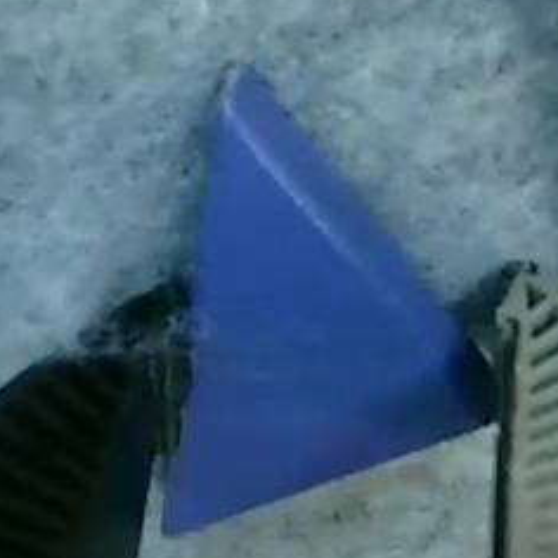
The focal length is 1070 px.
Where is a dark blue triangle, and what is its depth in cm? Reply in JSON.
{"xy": [336, 370], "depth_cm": 11.3}
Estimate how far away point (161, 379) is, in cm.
11.4
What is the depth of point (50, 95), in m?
0.099
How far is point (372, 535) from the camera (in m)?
0.145
